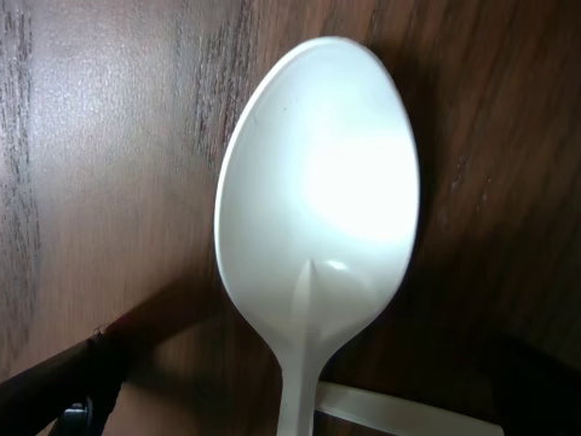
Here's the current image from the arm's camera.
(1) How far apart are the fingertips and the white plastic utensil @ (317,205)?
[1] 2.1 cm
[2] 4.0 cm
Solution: 2
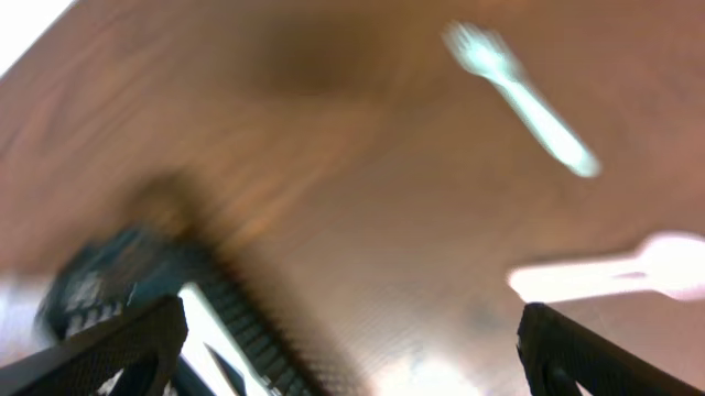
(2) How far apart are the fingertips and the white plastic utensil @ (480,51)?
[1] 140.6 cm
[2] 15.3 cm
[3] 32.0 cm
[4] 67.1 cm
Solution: 3
